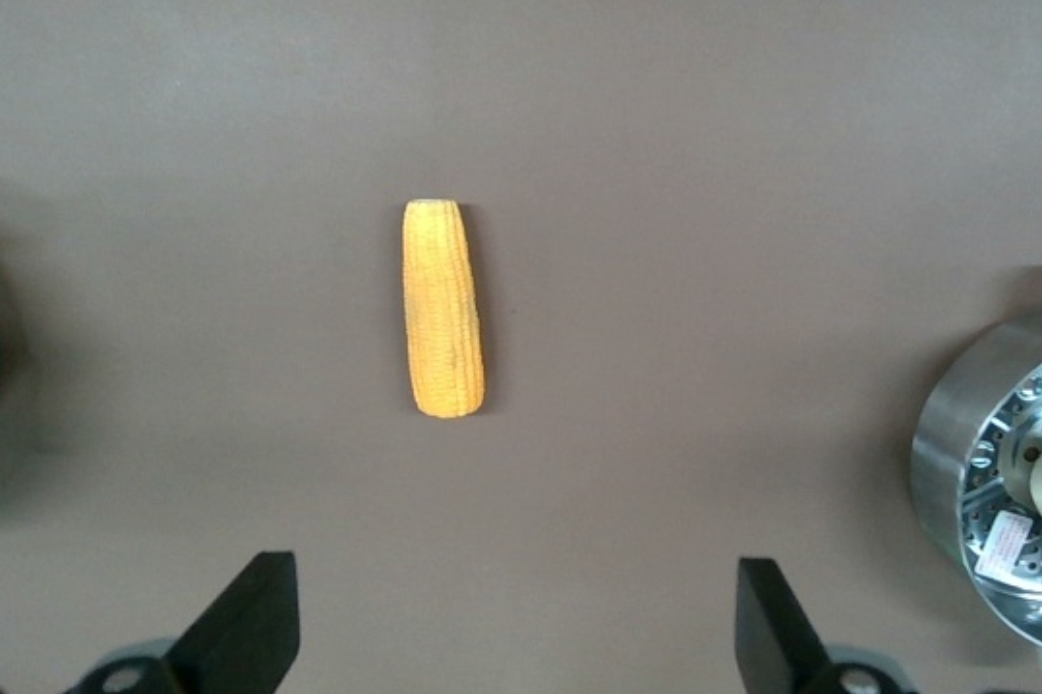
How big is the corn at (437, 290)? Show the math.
Physical span: about 15.0 cm
Edges: (429, 200), (450, 416)
Span in the image = sqrt((450 - 429)^2 + (416 - 200)^2) = 217 px
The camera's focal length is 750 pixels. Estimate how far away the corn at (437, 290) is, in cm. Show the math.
Distance from the camera = focal length * physical span / span in the image = 750 * 15.0 / 217 = 51.8 cm
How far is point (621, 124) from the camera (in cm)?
52.7
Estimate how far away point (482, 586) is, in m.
0.591
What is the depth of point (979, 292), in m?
0.543
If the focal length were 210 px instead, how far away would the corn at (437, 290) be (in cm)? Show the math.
Distance from the camera = focal length * physical span / span in the image = 210 * 15.0 / 217 = 14.5 cm
